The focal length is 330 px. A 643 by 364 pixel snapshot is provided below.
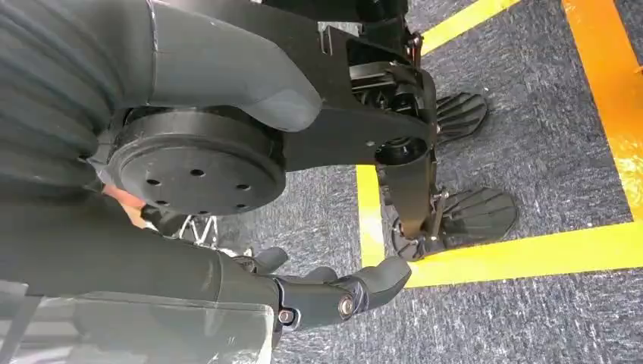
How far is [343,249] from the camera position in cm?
91.2

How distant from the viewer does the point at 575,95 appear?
620 mm

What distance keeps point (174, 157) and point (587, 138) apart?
0.693m

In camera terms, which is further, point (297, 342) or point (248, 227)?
point (248, 227)

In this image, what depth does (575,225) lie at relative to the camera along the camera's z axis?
566mm

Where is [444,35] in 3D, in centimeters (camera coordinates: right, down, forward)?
(32.7, -39.7, 86.8)

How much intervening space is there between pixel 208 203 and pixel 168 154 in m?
0.065

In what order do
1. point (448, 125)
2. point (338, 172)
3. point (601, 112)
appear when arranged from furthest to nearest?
point (338, 172)
point (448, 125)
point (601, 112)

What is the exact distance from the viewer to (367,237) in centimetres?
87.4

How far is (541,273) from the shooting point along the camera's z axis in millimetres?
581

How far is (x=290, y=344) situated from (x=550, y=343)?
0.657 metres

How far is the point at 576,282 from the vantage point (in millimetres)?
543

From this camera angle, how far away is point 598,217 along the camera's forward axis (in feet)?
1.795

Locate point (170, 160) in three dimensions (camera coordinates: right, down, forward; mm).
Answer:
(-98, -15, 211)

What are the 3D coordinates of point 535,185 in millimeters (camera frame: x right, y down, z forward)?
(410, 2, 624)

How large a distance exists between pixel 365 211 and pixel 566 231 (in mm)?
454

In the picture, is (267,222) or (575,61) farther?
(267,222)

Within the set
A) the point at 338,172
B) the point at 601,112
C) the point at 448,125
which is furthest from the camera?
the point at 338,172

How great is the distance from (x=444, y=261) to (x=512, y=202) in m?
0.183

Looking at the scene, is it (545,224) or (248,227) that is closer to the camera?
(545,224)

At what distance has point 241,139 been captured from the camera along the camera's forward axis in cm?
21.5

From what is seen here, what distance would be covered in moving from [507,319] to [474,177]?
11.34 inches

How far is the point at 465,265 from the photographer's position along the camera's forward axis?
67.3 cm
